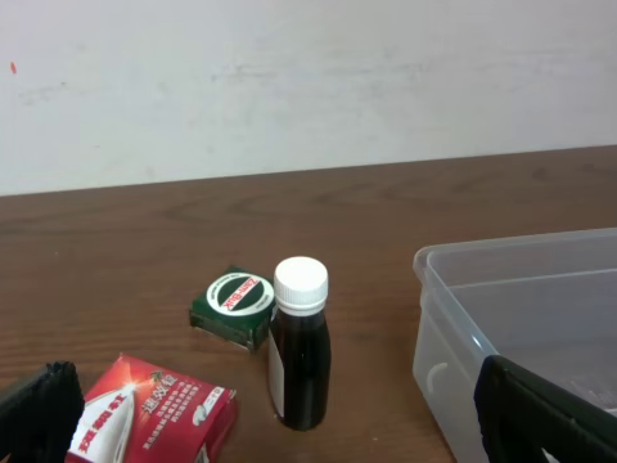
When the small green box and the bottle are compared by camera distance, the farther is the small green box.
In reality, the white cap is 28mm wide.
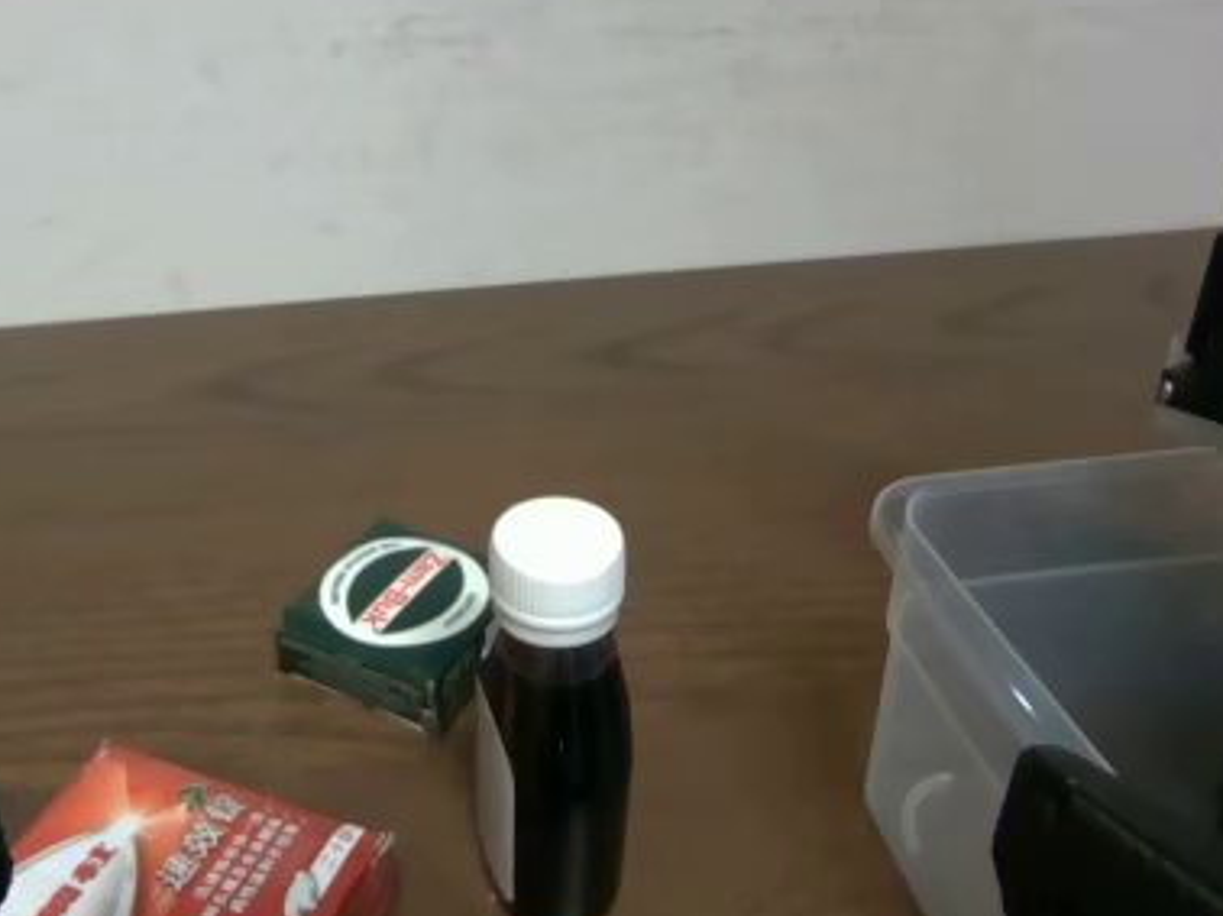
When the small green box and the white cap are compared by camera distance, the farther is the small green box.
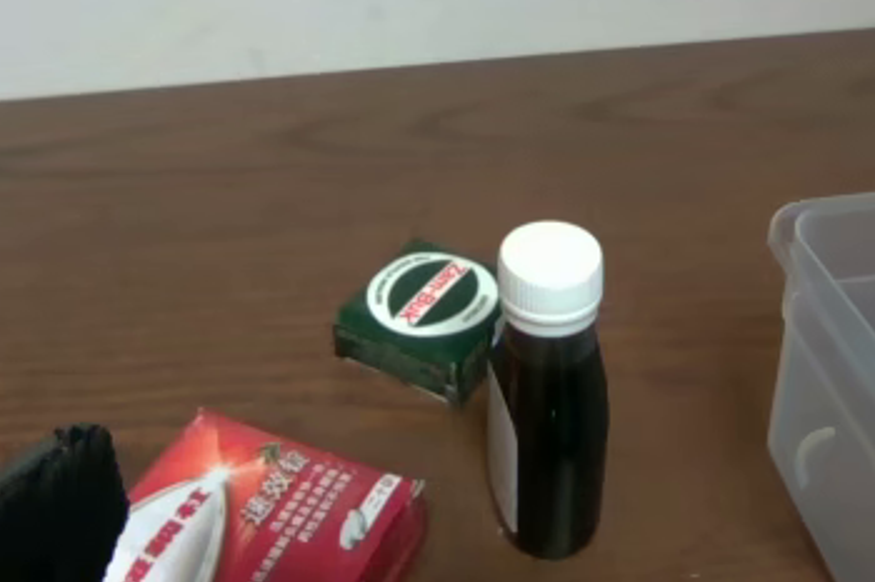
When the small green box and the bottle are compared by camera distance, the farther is the small green box.
